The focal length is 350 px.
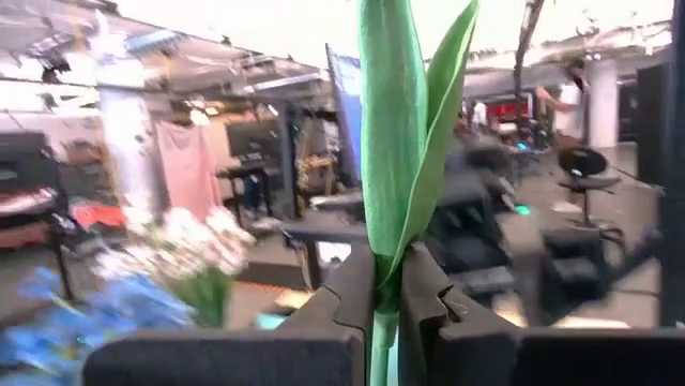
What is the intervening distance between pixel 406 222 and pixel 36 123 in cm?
590.2

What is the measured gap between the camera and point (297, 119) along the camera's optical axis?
110.4 centimetres

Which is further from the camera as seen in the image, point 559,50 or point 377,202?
point 559,50

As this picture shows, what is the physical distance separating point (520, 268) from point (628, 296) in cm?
250.6

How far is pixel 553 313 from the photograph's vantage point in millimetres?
259

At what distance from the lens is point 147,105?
5.024m

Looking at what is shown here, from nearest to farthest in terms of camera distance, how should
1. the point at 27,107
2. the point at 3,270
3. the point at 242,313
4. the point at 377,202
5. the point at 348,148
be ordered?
1. the point at 377,202
2. the point at 348,148
3. the point at 242,313
4. the point at 3,270
5. the point at 27,107

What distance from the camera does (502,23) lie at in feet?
12.038

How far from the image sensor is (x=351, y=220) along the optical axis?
1086 millimetres

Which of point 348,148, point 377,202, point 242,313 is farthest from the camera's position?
point 242,313

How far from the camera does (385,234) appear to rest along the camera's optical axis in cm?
9.6

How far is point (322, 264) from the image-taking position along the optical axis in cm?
114.8

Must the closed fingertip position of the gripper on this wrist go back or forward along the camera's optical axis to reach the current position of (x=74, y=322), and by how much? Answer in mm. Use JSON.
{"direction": "forward", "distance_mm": 241}

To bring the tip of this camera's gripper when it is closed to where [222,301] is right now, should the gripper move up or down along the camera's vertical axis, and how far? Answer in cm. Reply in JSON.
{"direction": "down", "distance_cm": 13.3}

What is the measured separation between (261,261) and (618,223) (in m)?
3.430

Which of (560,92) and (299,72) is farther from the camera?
(299,72)

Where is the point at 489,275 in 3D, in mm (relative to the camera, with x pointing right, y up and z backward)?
(118, -64, -282)

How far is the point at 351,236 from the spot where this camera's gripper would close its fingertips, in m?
0.889

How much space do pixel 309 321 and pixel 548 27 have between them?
15.221 ft

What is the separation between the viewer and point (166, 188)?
5318mm

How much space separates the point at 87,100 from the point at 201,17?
2.661 meters

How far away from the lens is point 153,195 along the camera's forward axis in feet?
17.154

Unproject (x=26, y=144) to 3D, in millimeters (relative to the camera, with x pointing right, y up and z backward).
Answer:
(-2412, 392, -2590)

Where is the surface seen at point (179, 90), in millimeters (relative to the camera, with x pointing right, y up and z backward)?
(-2425, 1537, -5022)

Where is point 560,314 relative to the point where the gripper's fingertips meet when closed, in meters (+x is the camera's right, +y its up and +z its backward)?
(0.152, -0.070, -0.150)

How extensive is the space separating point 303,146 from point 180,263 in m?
0.735

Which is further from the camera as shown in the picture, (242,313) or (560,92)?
(560,92)
